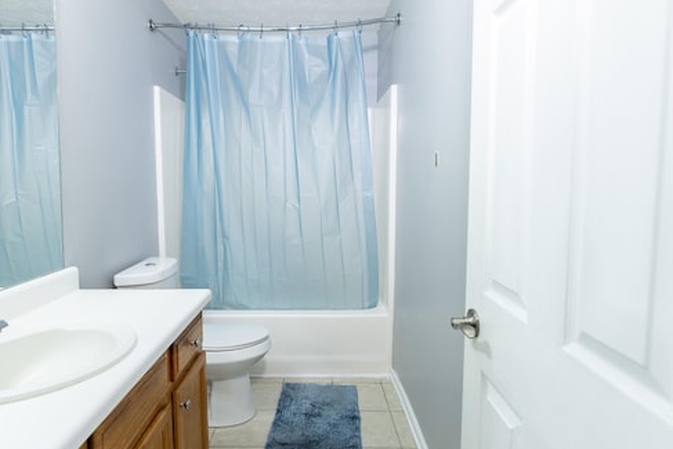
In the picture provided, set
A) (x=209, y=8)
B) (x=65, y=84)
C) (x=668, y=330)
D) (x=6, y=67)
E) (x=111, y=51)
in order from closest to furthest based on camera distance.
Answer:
(x=668, y=330), (x=6, y=67), (x=65, y=84), (x=111, y=51), (x=209, y=8)

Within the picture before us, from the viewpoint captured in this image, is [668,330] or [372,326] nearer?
[668,330]

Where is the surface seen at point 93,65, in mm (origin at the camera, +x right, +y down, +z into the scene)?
(-1031, -672, 1506)

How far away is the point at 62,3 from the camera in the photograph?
132cm

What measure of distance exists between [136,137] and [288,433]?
1714 mm

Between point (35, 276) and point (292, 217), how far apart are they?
56.8 inches

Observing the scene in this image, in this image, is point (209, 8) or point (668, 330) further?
point (209, 8)

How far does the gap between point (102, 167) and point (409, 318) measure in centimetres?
168

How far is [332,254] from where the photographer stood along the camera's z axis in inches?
98.9

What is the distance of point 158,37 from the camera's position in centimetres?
213

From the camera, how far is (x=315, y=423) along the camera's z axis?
201 centimetres

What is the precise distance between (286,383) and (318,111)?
1.74 meters

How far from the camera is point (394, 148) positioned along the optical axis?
7.73ft

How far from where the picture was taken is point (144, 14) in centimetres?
196

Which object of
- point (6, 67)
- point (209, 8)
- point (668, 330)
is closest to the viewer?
point (668, 330)

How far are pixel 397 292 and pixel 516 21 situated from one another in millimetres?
1846

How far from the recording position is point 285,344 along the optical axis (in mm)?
2491

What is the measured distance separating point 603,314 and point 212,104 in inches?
88.7

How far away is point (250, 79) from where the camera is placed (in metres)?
2.34

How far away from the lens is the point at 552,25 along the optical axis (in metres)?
0.63

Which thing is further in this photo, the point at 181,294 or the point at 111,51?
the point at 111,51

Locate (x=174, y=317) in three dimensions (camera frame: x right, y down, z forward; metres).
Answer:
(-0.51, 0.29, 1.17)

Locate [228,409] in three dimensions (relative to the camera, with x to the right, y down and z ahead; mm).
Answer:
(-570, 965, 1974)
